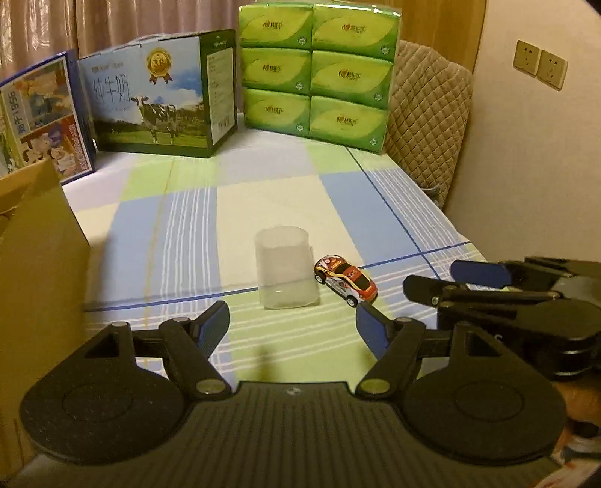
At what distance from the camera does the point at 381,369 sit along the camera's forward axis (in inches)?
2.63

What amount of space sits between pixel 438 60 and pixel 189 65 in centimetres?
59.4

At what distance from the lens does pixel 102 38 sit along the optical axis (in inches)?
31.37

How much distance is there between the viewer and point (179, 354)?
74mm

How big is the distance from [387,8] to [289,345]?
18.50 inches

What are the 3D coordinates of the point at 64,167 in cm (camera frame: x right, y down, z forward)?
(-39.4, -12.0, 35.0)

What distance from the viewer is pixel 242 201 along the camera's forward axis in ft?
1.147

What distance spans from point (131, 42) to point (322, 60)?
340mm

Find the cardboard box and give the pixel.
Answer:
[38, 270]

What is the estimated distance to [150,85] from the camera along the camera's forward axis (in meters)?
0.343

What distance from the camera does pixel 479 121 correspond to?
67.4 centimetres

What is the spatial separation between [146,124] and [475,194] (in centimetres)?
91.2

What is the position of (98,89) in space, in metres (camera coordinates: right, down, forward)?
(-0.345, -0.261, 0.353)

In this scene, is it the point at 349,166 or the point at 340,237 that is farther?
the point at 349,166

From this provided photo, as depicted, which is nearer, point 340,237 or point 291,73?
point 340,237

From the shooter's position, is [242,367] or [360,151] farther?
[360,151]

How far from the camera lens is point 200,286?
254mm

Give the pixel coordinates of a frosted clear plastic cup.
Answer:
(286, 272)

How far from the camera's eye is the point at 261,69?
0.422m
